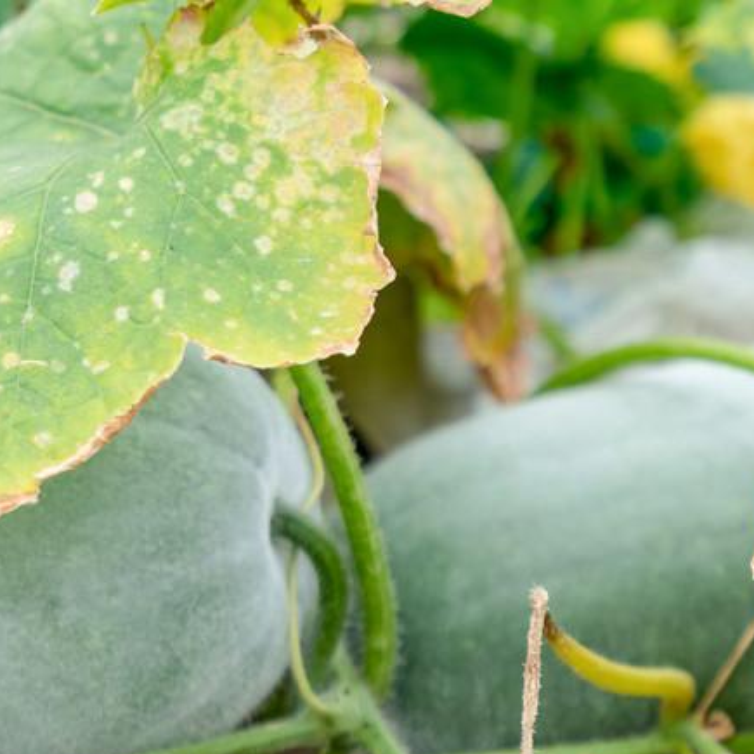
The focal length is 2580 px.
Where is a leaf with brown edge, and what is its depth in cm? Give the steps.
Pixel: (458, 240)
Endpoints: (387, 85), (520, 394)
Apparent size = √((520 − 387)² + (394 − 85)²) = 336 px
Actual size ≈ 14.8 cm
Distance from the camera = focal length × actual size ÷ apparent size = 2580 × 14.8 ÷ 336 = 113.6 cm
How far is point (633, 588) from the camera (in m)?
1.10
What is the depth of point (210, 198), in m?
0.87
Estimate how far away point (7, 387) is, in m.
0.85
